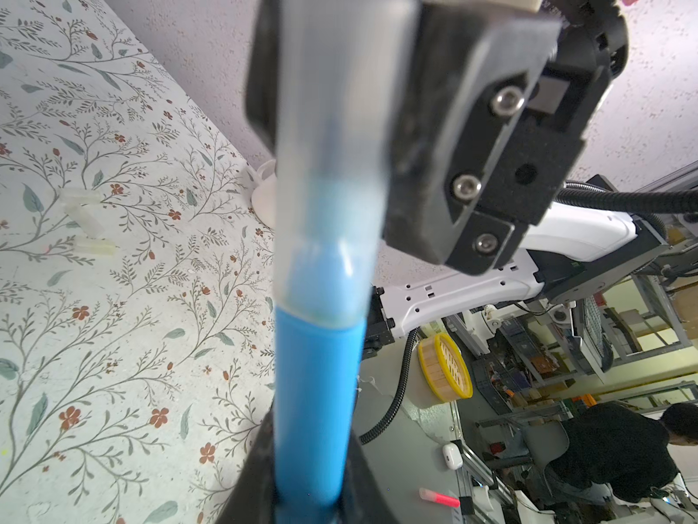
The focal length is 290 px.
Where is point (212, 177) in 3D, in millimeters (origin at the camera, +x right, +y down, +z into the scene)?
(-236, -135, 478)

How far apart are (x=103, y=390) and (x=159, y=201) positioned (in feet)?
0.767

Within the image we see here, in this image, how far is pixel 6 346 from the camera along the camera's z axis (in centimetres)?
20.0

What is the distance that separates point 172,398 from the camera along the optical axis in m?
0.283

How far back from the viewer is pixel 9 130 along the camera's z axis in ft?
0.862

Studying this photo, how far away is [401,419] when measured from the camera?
0.606 metres

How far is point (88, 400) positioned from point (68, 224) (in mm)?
170

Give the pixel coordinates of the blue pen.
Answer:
(315, 385)

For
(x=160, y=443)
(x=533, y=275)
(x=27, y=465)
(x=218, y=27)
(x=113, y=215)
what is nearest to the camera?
(x=27, y=465)

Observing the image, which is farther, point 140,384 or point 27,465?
point 140,384

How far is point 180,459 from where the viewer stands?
0.266 metres

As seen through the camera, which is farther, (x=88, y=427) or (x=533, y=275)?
(x=533, y=275)

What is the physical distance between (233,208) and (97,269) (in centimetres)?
23.7

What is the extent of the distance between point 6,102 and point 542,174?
483mm

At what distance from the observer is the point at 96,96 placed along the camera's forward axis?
0.365m

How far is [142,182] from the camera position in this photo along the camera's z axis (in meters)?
0.364

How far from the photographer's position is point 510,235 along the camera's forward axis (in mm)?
99

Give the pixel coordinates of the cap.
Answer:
(329,203)

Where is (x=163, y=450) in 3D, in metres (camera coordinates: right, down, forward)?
(-0.175, 0.167, 0.258)
